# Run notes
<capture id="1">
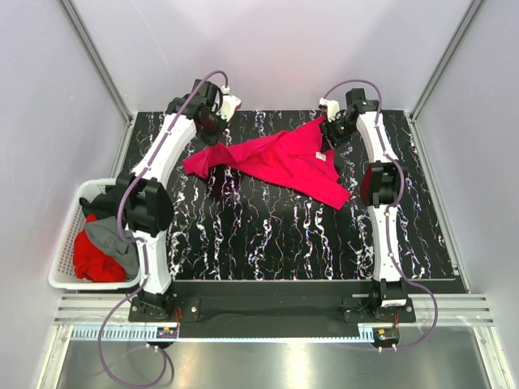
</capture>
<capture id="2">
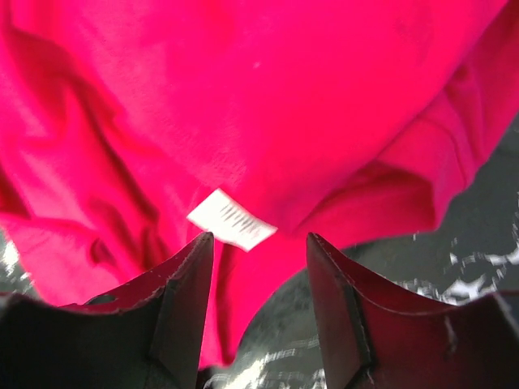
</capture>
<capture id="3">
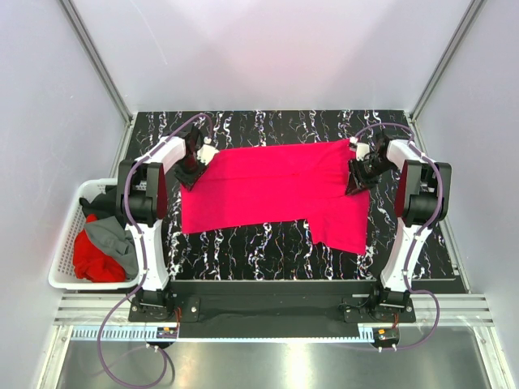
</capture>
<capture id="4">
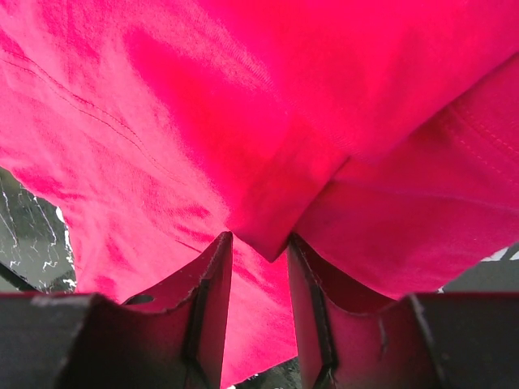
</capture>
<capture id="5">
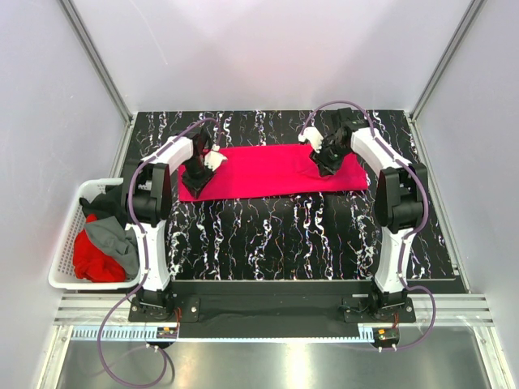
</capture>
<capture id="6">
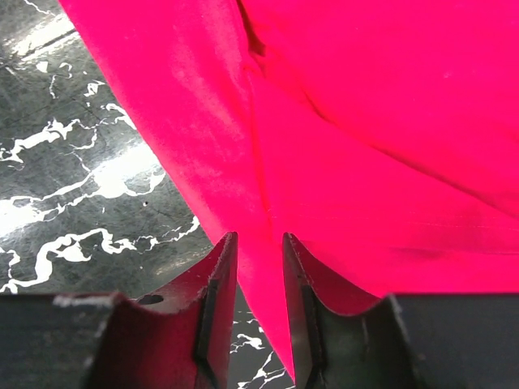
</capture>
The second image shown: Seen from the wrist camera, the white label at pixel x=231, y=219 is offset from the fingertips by 1.4 cm left.
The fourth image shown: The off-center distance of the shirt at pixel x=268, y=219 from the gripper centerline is 0.4 cm right.
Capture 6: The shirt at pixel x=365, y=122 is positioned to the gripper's right.
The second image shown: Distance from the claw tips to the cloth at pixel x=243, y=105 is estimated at 6.1 cm.
